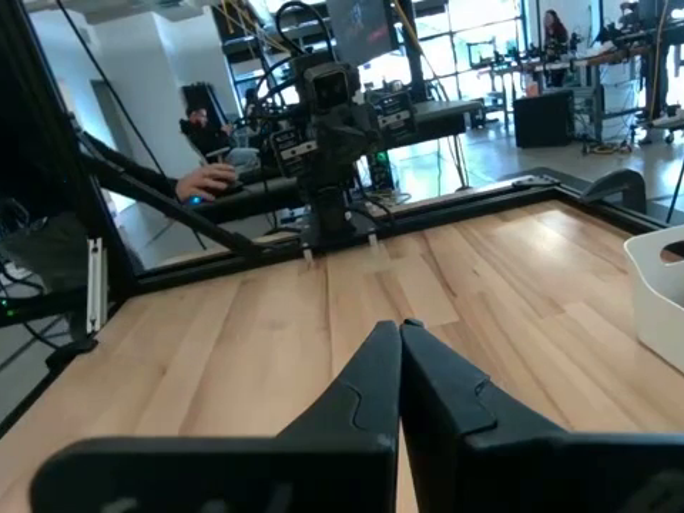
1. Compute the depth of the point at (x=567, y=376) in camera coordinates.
35.6 cm
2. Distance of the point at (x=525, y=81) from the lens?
480.2 cm
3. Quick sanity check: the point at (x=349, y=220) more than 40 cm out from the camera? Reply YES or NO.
YES
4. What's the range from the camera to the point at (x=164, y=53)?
466.9 cm
